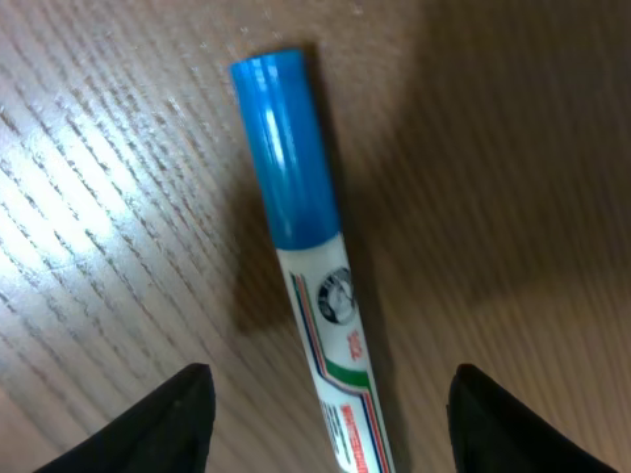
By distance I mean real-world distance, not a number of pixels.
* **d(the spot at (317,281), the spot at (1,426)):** 3.7 inches
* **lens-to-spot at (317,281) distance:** 3.6 inches
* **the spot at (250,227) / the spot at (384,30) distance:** 2.1 inches
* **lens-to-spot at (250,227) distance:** 4.0 inches
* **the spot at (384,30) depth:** 3.6 inches
